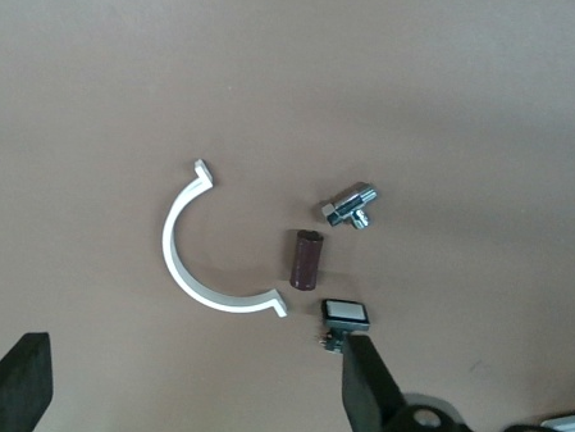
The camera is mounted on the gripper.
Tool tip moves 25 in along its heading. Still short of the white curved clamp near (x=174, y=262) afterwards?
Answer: No
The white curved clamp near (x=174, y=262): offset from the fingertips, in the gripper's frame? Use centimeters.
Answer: Left 5.0 cm, then down 7.0 cm, then forward 38.9 cm
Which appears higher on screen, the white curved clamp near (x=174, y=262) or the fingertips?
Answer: The white curved clamp near (x=174, y=262)
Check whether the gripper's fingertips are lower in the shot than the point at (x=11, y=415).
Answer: No
